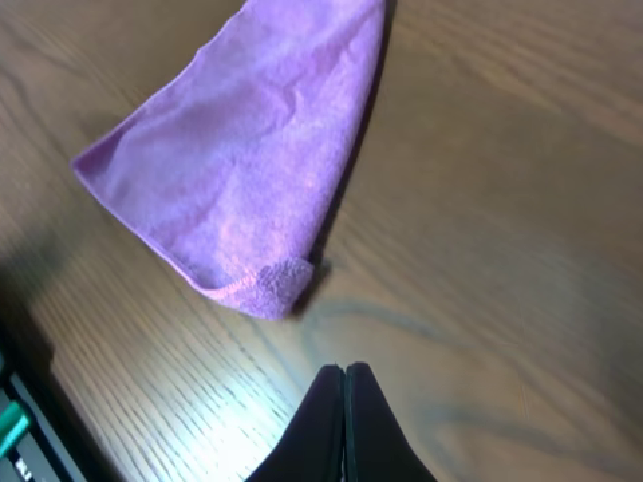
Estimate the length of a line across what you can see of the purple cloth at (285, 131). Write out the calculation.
Real size: about 25.1 cm
Opposite edges: (162, 255), (381, 36)
Size in pixels = sqrt((381 - 162)^2 + (255 - 36)^2) = 310 px
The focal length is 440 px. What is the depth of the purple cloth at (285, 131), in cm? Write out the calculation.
Distance from the camera = focal length * real size / size in pixels = 440 * 25.1 / 310 = 35.6 cm
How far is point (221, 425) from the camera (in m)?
0.281
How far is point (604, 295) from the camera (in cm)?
25.7
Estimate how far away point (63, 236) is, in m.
0.375
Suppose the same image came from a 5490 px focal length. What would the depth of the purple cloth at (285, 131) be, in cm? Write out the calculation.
Distance from the camera = focal length * real size / size in pixels = 5490 * 25.1 / 310 = 444.5 cm
